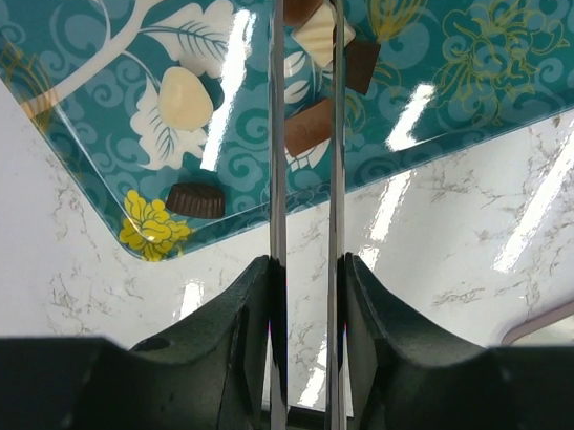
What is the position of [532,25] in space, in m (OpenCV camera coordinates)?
(0.137, -0.106, 0.219)

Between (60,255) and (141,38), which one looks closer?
(141,38)

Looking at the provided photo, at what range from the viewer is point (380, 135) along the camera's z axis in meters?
0.25

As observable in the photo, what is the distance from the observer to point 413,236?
28.7 centimetres

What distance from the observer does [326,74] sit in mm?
236

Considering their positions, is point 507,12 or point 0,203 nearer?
point 507,12

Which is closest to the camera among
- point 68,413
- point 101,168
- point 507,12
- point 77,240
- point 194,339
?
point 68,413

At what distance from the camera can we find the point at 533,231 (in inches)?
11.09

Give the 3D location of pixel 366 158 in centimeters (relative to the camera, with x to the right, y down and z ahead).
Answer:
(5.1, -3.6, 25.8)

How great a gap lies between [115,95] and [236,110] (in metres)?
0.07

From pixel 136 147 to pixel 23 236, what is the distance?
4.52 inches

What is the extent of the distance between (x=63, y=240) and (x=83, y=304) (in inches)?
2.24

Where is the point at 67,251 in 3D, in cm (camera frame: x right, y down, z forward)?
(-15.7, 2.6, 30.3)

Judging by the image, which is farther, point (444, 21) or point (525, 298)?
point (525, 298)

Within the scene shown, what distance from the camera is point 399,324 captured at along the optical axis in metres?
0.08

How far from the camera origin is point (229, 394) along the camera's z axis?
0.07m

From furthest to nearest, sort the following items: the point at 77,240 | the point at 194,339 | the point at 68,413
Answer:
the point at 77,240
the point at 194,339
the point at 68,413

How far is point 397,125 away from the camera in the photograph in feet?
0.81

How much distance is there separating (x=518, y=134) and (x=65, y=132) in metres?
0.28

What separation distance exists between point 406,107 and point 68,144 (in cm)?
20.7

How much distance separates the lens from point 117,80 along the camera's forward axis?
243 millimetres

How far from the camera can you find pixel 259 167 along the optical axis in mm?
264

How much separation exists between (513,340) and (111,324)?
1.052ft
